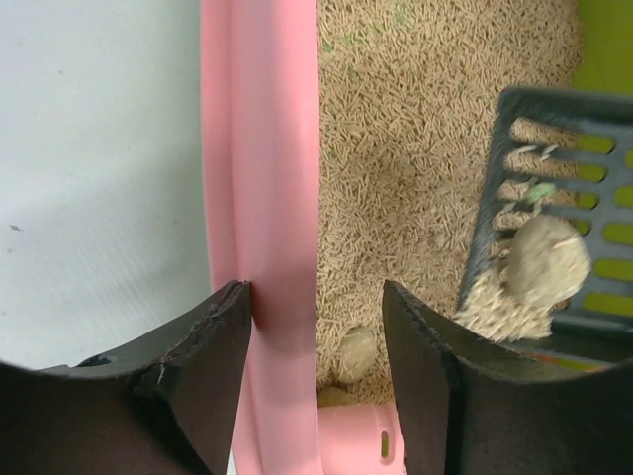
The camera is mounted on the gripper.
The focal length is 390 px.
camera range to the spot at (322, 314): 0.24 meters.
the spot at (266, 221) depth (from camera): 0.12 meters.
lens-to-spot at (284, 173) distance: 0.12 meters.
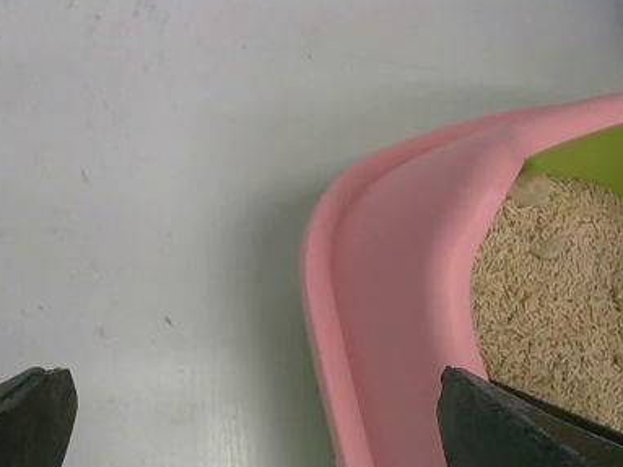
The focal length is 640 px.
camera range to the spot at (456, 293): 0.22 meters.
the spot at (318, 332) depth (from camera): 0.27 meters.
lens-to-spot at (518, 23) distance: 0.47 meters.
